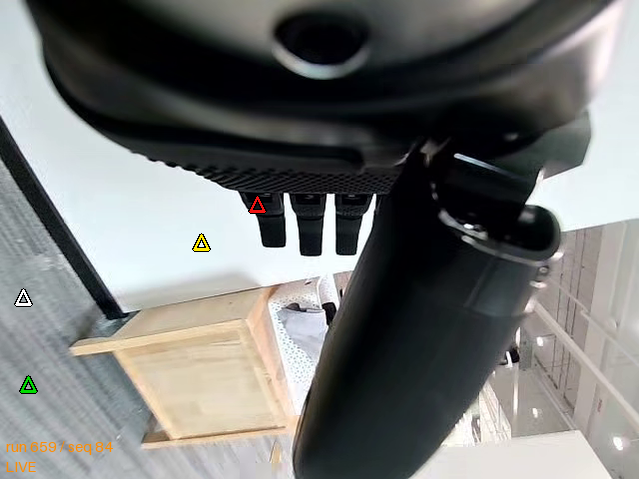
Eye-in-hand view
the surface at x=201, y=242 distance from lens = 29.0 in
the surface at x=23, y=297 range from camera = 24.4 in
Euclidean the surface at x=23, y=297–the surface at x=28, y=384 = 6.9 in
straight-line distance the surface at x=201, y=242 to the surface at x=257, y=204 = 26.3 in
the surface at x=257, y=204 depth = 5.3 in
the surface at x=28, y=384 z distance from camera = 23.5 in
